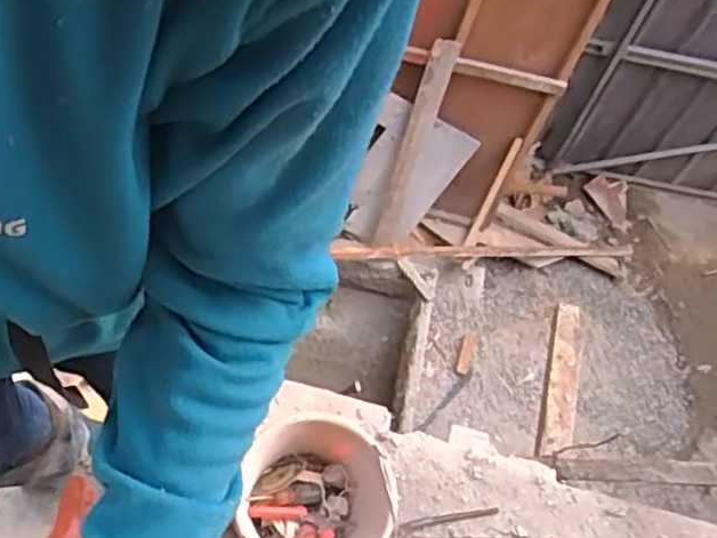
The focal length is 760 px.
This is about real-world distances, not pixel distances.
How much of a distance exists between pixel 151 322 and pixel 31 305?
0.197 ft

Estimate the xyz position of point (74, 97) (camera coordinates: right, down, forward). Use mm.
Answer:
(-88, -53, 229)

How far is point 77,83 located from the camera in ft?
0.739

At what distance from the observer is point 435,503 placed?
4.128ft

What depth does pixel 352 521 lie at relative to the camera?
1.189 m

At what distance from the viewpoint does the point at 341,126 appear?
0.300 m

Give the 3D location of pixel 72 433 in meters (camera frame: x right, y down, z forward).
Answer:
(-0.452, 0.259, 1.148)

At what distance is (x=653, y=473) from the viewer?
1.291 meters

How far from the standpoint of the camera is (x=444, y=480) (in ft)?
4.212

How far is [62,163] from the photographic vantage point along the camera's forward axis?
253 mm

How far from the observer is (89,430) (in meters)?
1.221

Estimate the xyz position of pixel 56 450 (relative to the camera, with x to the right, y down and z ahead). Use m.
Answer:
(-0.443, 0.266, 1.064)

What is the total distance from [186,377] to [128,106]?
16.6 cm

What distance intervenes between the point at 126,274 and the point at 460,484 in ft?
3.416

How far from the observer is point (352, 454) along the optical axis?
116.5cm
